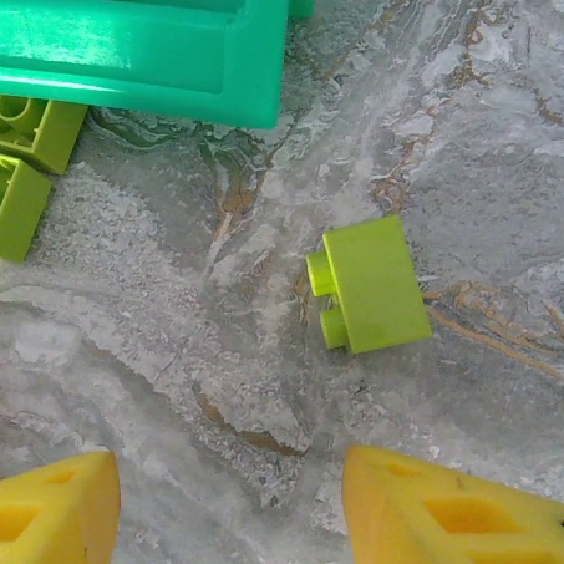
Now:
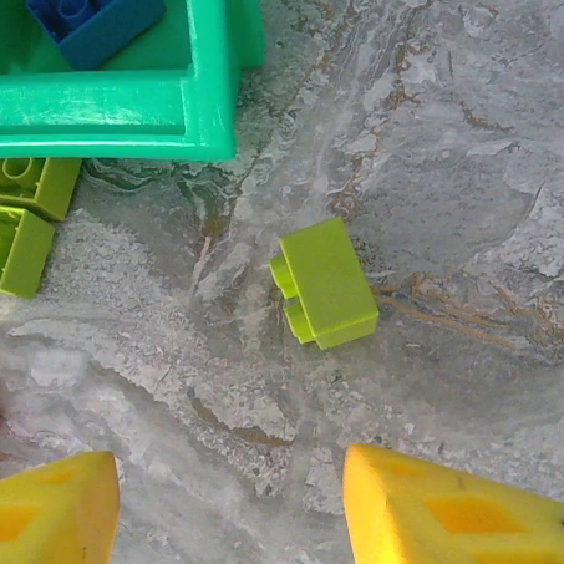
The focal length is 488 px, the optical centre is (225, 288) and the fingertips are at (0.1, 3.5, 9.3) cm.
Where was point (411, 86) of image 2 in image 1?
[480, 63]
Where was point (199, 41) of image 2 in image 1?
out of view
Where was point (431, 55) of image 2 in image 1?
[507, 29]
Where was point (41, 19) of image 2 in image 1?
out of view
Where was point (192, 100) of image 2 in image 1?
[236, 51]
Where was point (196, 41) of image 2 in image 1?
out of view
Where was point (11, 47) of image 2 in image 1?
out of view
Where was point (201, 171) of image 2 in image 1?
[226, 134]
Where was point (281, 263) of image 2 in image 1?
[321, 260]
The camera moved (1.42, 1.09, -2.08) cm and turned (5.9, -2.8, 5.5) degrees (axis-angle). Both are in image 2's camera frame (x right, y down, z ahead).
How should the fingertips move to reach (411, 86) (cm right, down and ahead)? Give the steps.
In image 1: (480, 63)
Lens distortion: small
Corrected for the turn = (480, 63) rotated by (-5.9, 2.8, -5.5) degrees = (479, 93)
Parallax in x = 479 - 411 = 68 px
Pixels from centre = 479 - 225 = 254 px
Depth = (focal length * move right - pixels from centre * move ahead) / parallax = (488 * 1.42 - 254 * (-2.08)) / 68 = (692.96 - (-528.32)) / 68 = 1221.28 / 68 = 18.0 cm
Right of the camera = (x - centre x) * depth / focal length = (411 - 225) * 18.0 / 488 = 6.9 cm
Down from the camera = (y - centre y) * depth / focal length = (86 - 288) * 18.0 / 488 = -7.5 cm
From the fingertips = (right, down, depth) - fingertips = (6.9, -7.5, 18.0) - (0.1, 3.5, 9.3) = (6.8, -11.0, 8.7) cm
Would the fingertips close on that exact spot? no
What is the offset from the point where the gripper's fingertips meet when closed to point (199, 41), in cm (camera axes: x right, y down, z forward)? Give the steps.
In image 1: out of view, so can't triangulate
Depth ≈ 14.0 cm
Right of the camera = (x - centre x) * depth / focal length = (199 - 225) * 14.0 / 488 = -0.7 cm
Down from the camera = (y - centre y) * depth / focal length = (41 - 288) * 14.0 / 488 = -7.1 cm
From the fingertips = (right, down, depth) - fingertips = (-0.7, -7.1, 14.0) - (0.1, 3.5, 9.3) = (-0.8, -10.6, 4.7) cm
Would the fingertips close on that exact spot? no
